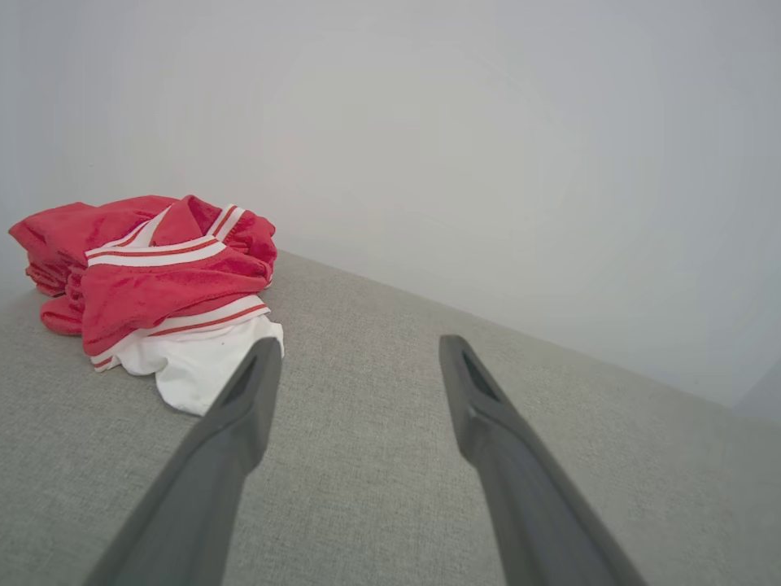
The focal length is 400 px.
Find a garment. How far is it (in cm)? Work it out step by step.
Location: (156, 263)
Endpoints: (41, 314), (260, 299)
Span in the image = sqrt((260 - 41)**2 + (314 - 299)**2) = 220 px
Real span ~ 15.4 cm
Distance = focal length * real span / span in the image = 400 * 15.4 / 220 = 28.0 cm
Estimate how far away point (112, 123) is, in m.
0.546
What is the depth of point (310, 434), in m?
0.255
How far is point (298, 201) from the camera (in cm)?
58.6
